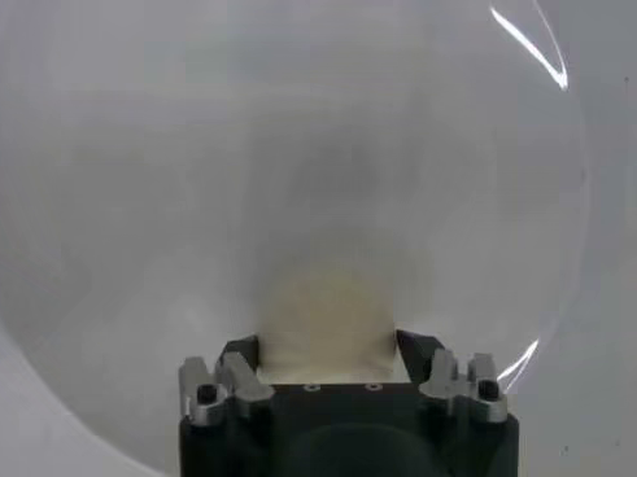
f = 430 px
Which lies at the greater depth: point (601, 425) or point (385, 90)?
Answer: Point (601, 425) is further.
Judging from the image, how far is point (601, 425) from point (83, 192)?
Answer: ~35.5 cm
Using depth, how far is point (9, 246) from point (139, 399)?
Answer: Around 9.7 cm, point to point.
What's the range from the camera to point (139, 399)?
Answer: Maybe 21.7 cm.
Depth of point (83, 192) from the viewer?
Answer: 20.5 cm, roughly.
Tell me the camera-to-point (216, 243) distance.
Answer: Around 22.4 cm.
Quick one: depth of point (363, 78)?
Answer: Maybe 23.5 cm.
